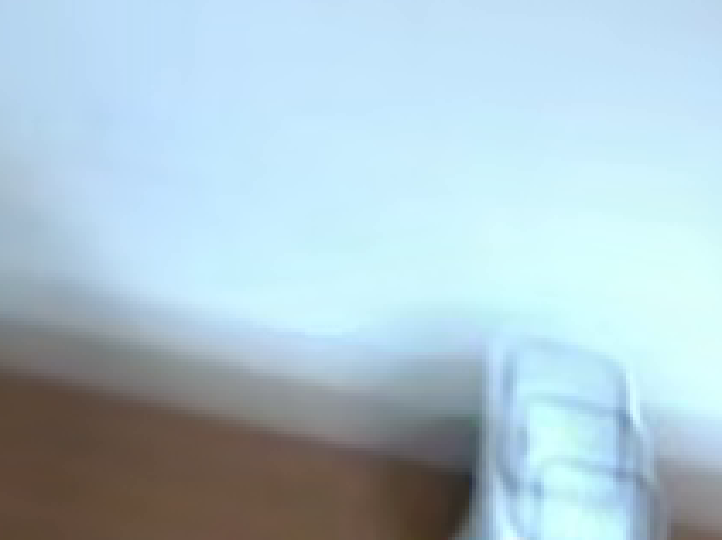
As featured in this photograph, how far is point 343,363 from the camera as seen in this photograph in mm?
684

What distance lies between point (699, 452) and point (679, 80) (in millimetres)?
305

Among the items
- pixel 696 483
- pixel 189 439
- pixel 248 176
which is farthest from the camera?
pixel 696 483

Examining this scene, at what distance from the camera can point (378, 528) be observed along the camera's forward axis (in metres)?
0.636

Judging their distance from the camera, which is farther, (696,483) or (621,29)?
(696,483)

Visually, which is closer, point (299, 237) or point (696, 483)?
point (299, 237)

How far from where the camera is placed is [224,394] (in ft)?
2.168

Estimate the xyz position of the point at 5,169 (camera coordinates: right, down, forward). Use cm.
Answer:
(-18.9, -5.3, 57.4)

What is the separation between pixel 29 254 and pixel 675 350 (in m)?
0.375

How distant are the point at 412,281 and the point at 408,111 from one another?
0.398 feet

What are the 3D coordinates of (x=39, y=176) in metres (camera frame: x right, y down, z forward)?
(-0.171, -0.050, 0.575)

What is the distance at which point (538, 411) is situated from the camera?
61.6 cm

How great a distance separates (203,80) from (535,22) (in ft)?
0.506

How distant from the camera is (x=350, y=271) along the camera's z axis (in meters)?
0.622

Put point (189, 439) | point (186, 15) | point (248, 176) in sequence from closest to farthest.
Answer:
1. point (186, 15)
2. point (248, 176)
3. point (189, 439)

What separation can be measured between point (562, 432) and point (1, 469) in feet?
0.997

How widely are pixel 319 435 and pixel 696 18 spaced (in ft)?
1.039

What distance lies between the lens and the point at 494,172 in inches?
22.19

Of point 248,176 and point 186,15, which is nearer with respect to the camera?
point 186,15

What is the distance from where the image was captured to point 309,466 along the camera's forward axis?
0.647 meters

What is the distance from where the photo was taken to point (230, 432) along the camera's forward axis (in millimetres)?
646

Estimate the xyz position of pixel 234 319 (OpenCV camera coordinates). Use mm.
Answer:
(-77, 30, 658)

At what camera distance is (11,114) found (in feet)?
1.789
